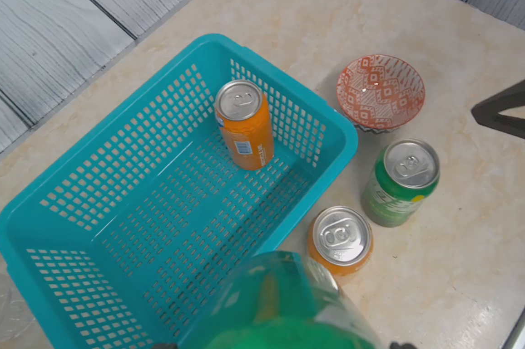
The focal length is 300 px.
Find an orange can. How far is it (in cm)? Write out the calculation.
Pixel: (240, 101)
Edge pixels: (238, 79), (250, 170)
Size in pixels = √((250 - 238)² + (170 - 79)²) = 92 px
Physical size ≈ 11.6 cm
Distance = focal length · physical size / size in pixels = 300 · 11.6 / 92 = 37.8 cm
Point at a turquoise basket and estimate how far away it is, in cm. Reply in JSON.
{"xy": [125, 233], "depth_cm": 41.9}
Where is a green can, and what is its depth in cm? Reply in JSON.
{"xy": [404, 178], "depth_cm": 30.0}
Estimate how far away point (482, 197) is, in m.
0.397
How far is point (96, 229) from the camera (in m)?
0.417
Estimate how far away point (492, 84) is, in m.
0.458
